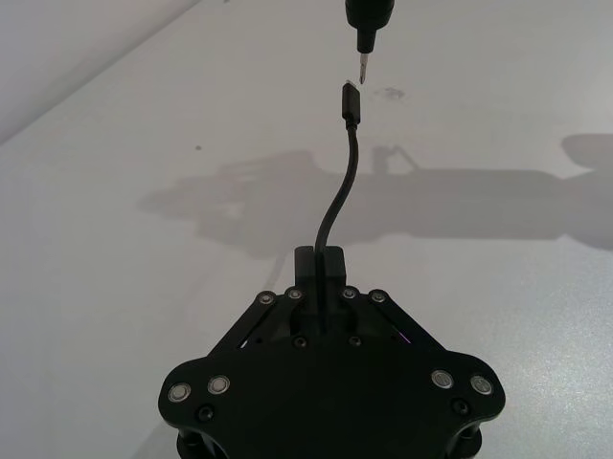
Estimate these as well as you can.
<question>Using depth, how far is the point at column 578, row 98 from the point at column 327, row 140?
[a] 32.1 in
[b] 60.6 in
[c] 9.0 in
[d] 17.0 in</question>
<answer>c</answer>
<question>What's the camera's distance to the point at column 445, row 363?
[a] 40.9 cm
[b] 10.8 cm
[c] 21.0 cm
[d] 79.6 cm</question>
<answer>b</answer>
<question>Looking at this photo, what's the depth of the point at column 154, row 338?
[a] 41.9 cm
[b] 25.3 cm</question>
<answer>b</answer>
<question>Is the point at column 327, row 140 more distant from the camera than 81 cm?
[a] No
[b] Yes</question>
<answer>a</answer>
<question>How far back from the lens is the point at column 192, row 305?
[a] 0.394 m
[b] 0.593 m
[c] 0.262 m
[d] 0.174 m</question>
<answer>c</answer>
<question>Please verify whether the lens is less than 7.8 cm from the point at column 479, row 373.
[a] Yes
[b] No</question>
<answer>b</answer>
